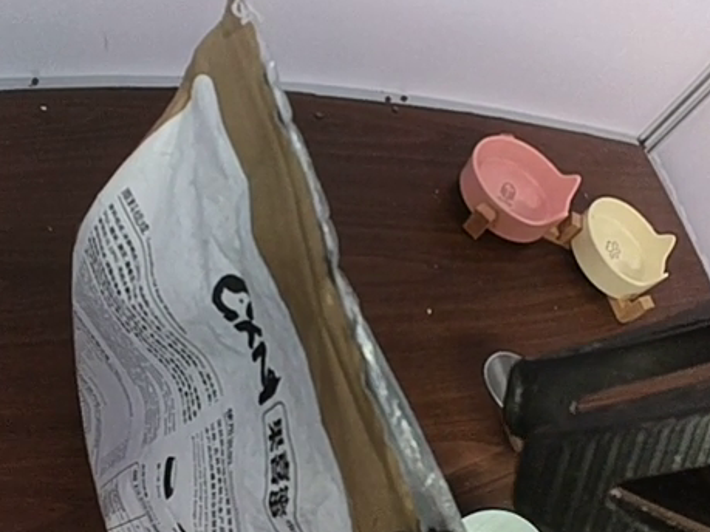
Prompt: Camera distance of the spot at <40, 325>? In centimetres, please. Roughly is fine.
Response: 38 centimetres

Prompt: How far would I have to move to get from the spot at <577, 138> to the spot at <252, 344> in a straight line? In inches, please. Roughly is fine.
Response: 29 inches

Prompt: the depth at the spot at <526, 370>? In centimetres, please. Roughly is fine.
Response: 10 centimetres

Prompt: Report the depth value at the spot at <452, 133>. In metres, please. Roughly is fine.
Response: 0.64 metres

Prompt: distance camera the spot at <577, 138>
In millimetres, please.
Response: 740 millimetres

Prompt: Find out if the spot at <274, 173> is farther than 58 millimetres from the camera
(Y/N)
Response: Y

